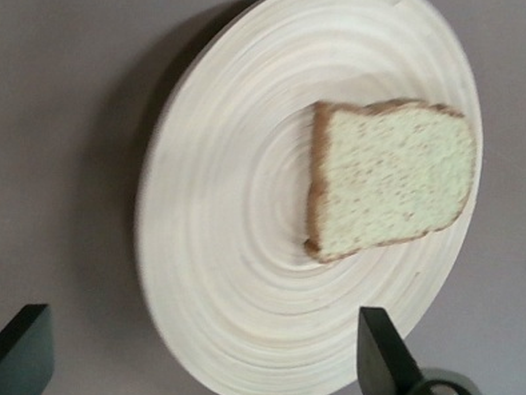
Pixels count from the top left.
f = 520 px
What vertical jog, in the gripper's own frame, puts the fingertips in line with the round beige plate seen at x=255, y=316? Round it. 3 in down
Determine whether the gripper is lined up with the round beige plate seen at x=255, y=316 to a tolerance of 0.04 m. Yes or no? No
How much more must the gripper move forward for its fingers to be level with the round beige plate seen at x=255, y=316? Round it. About 8 in
